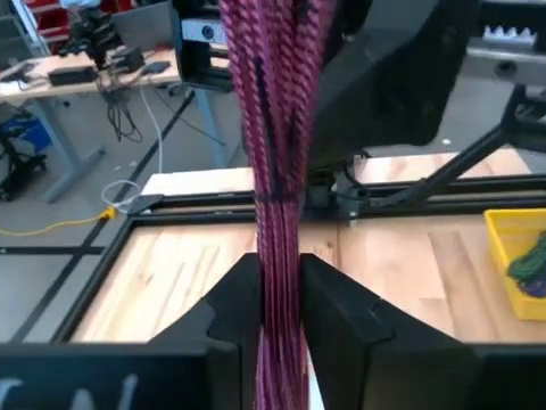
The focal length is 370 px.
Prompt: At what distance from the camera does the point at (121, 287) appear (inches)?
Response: 23.4 in from the camera.

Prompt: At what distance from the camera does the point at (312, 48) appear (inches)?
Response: 3.2 in from the camera.

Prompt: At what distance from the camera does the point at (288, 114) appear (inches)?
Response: 3.4 in from the camera.

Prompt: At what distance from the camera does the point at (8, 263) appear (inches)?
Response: 81.0 in from the camera.

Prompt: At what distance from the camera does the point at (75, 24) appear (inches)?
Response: 73.6 in from the camera.

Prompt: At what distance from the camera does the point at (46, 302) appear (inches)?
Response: 69.8 in from the camera.

